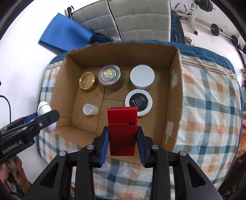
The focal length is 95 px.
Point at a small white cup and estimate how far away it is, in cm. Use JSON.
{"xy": [89, 109], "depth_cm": 25.8}
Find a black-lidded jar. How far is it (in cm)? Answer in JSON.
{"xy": [140, 100], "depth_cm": 23.6}
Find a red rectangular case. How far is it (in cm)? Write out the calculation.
Position in the image: (121, 130)
Edges: (108, 131), (137, 131)
Apparent span = 137 - 108 = 29 px
True span: about 3.5 cm
Depth = focal length * true span / apparent span = 95 * 3.5 / 29 = 11.5 cm
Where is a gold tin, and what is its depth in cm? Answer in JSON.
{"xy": [86, 80], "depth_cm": 29.1}
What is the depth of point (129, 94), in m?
0.247
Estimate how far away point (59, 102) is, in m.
0.262
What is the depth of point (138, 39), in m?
0.615
